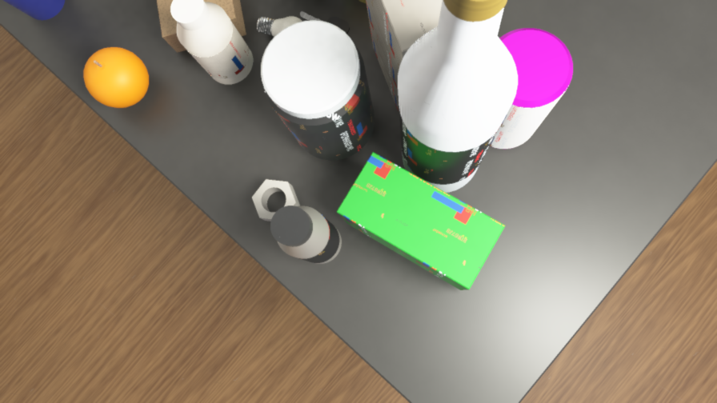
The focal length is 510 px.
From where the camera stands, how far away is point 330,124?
41.3 centimetres

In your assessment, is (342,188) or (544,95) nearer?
(544,95)

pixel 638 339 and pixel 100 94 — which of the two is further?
pixel 638 339

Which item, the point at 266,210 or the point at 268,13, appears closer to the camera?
the point at 266,210

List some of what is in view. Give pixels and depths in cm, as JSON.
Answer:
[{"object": "bottle", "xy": [212, 40], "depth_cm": 47.0}, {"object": "nut", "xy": [267, 191], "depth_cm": 50.9}, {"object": "jar", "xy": [319, 89], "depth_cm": 39.3}]

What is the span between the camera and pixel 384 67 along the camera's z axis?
1.642 feet

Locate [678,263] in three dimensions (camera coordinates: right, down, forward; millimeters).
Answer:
(681, 132, 1091)

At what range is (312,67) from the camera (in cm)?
39.7

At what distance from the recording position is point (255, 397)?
3.711 feet

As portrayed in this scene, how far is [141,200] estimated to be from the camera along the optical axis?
4.068 feet

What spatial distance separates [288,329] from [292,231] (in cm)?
82.0

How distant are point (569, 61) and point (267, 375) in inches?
37.95

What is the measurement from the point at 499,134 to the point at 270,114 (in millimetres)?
234

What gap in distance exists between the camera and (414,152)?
400mm

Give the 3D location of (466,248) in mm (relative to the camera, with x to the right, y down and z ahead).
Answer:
(88, 38, 418)

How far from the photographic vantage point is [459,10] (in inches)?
8.92

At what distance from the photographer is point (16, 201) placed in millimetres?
1273

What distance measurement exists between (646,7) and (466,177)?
0.866ft
